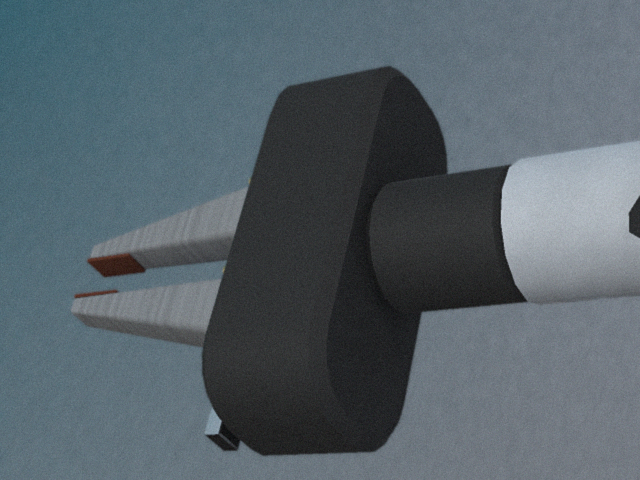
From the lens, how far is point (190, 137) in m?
2.349

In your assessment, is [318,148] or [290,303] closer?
[290,303]

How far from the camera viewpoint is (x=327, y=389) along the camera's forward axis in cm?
36.3

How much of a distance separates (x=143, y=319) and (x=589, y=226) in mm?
156

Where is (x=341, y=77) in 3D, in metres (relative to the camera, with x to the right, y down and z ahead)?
(0.007, -0.052, 0.424)

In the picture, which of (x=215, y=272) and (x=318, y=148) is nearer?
(x=318, y=148)

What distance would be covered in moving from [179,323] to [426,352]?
5.241 feet

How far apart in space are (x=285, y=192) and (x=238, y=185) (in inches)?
73.46

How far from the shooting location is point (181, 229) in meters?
0.448

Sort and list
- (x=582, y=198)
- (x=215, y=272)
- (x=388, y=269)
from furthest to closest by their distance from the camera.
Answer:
(x=215, y=272)
(x=388, y=269)
(x=582, y=198)

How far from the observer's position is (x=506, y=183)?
1.208 ft

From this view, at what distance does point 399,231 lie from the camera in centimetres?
38.1

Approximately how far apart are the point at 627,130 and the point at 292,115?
2.045 m

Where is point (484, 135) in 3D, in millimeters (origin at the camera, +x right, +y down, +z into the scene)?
(296, -188, 2364)

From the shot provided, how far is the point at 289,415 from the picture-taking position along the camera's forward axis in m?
0.371

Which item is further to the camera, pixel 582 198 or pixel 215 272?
pixel 215 272

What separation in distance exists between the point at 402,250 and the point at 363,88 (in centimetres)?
6.0

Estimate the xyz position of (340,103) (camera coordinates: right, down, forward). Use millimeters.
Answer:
(6, -43, 412)

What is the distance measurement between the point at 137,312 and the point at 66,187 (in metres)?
1.858

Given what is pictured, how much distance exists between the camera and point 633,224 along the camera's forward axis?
34.3 cm

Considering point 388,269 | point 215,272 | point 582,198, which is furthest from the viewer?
point 215,272

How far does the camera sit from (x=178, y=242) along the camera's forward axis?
44.6 centimetres

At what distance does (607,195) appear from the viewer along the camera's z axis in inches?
13.75
